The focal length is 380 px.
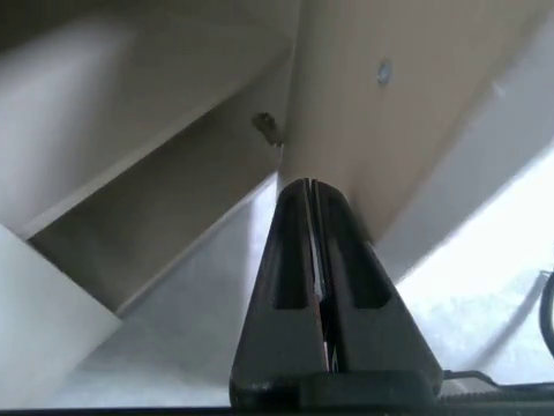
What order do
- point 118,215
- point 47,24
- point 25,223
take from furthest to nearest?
point 118,215 → point 47,24 → point 25,223

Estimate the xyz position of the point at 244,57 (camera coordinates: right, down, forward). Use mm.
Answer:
(-42, -194, 487)

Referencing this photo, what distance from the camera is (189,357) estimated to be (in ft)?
2.240

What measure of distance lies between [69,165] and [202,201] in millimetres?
349

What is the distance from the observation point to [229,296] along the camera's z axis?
0.741 metres

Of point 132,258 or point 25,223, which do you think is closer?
point 25,223

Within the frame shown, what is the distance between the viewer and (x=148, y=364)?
26.05 inches

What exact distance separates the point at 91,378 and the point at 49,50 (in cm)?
50.9

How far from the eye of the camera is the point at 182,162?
2.478 feet

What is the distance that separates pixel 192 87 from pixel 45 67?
175 mm

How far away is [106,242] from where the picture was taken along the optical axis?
2.150ft

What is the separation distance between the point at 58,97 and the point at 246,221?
1.468 ft

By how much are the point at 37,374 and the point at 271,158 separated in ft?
1.726

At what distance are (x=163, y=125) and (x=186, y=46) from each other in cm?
13.5

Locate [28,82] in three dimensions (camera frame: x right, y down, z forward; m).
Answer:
(-0.286, -0.144, 0.436)

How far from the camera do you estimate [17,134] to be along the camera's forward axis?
397 mm

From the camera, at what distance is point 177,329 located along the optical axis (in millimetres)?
697

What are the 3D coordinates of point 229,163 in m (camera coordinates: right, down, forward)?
(-0.097, -0.090, 0.773)

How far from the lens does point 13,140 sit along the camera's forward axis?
15.43 inches

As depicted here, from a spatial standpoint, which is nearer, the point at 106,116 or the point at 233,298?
the point at 106,116

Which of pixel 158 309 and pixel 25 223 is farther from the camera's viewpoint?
pixel 158 309

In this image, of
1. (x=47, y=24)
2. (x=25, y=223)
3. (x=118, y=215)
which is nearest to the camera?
(x=25, y=223)

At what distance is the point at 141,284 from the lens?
63.9 cm
